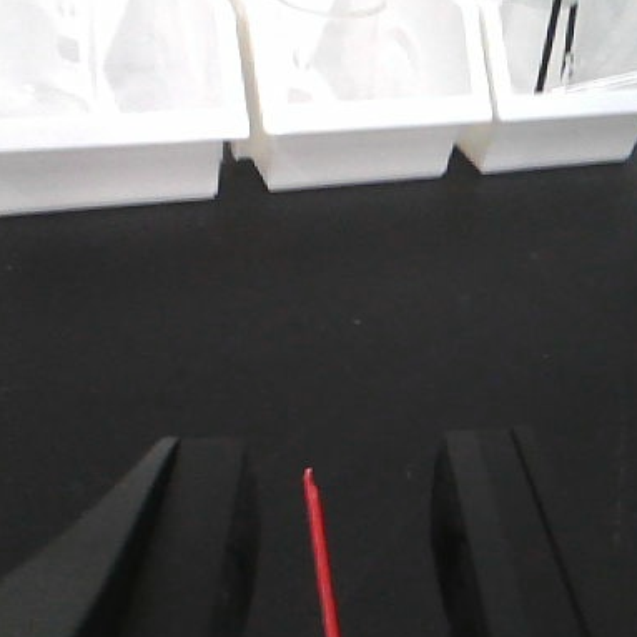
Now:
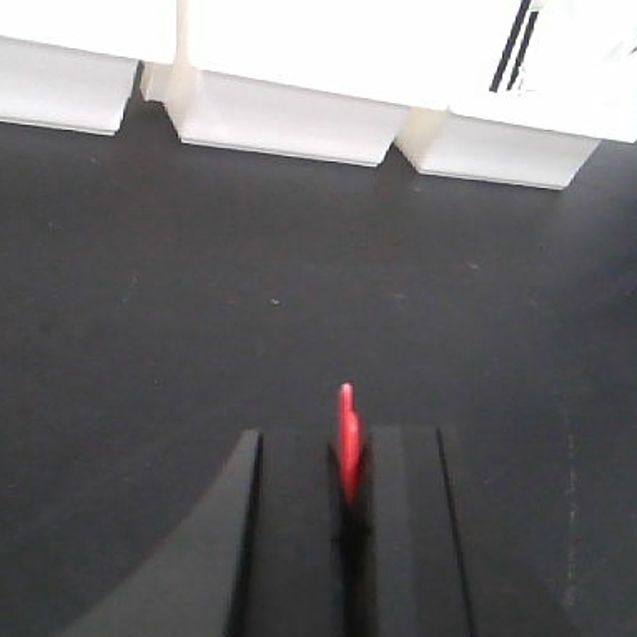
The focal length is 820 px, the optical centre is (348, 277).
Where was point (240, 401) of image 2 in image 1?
[335, 412]
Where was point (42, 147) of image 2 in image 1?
[159, 221]
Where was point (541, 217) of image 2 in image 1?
[602, 193]
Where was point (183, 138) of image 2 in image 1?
[270, 188]
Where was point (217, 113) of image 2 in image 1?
[294, 164]
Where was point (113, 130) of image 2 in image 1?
[213, 194]
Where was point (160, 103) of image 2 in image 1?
[249, 159]
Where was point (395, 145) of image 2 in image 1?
[457, 151]
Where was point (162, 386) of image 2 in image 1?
[273, 408]
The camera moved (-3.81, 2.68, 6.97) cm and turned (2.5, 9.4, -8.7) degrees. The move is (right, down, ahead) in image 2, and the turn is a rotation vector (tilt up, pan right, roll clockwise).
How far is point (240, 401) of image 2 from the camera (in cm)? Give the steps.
In image 1: (335, 412)
Lens distortion: small
Without the rotation = (335, 412) rotated by (-2.5, -9.4, 8.7) degrees = (175, 438)
Parallax in x = 175 − 240 = -65 px
Pixels from centre = 175 − 348 = -173 px
Depth = (focal length × move right − pixels from centre × move ahead) / parallax = (820 × (-3.81) − (-173) × 6.97) / (-65) = (-3124.2 − (-1205.81)) / (-65) = -1918.39 / (-65) = 29.5 cm
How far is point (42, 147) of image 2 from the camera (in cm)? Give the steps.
In image 1: (159, 221)
Lens distortion: small
Without the rotation = (159, 221) rotated by (-2.5, -9.4, 8.7) degrees = (20, 215)
Parallax in y = 215 − 147 = 68 px
Pixels from centre = 215 − 277 = -62 px
Depth = (focal length × move down − pixels from centre × move ahead) / parallax = (820 × 2.68 − (-62) × 6.97) / 68 = (2197.6 − (-432.14)) / 68 = 2629.74 / 68 = 38.7 cm
